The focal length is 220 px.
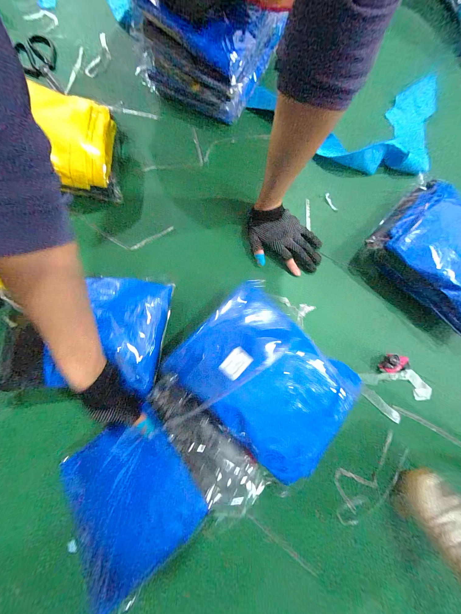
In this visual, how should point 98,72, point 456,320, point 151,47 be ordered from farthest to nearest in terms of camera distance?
point 98,72, point 151,47, point 456,320

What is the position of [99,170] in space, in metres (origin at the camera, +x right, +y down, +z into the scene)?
(-0.252, -0.262, 0.433)

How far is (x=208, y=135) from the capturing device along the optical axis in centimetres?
50.2

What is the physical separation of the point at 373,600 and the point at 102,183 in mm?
878

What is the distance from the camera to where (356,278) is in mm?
449

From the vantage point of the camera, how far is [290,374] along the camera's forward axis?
35.2cm

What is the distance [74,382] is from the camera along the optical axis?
0.286 m

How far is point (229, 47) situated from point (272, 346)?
566 millimetres

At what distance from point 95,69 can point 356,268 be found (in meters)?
0.797

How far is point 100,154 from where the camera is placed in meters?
0.431

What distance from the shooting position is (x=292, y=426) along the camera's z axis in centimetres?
33.3

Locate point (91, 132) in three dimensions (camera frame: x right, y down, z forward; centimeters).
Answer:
(-26.5, -33.1, 42.7)

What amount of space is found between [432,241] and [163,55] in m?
0.624

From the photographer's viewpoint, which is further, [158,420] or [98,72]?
[98,72]

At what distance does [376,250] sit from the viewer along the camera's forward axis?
409 mm

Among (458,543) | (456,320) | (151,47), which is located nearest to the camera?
(458,543)

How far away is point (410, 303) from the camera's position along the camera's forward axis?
0.417 m

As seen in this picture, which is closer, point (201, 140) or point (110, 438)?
point (110, 438)

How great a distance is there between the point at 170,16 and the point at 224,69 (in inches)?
4.89

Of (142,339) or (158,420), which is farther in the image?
(142,339)

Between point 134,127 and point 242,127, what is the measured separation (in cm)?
25.1

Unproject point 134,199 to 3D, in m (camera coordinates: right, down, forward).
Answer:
(-0.209, -0.235, 0.490)

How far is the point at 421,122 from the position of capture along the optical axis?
0.497 meters
